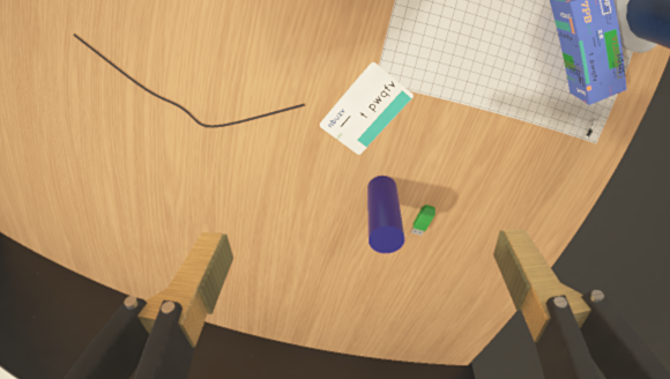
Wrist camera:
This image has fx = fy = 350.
Which one is deeper in the image, the point at (320, 2) or the plug seen at (423, 220)?
A: the point at (320, 2)
B: the plug seen at (423, 220)
B
Which is the more faraway one, the card seen at (366, 109) or the point at (109, 269)?
A: the card seen at (366, 109)
B: the point at (109, 269)
B
How long would a straight line from the cylinder seen at (384, 215) to the point at (132, 14) be?
A: 0.225 m
B: 0.335 m
C: 0.498 m
B
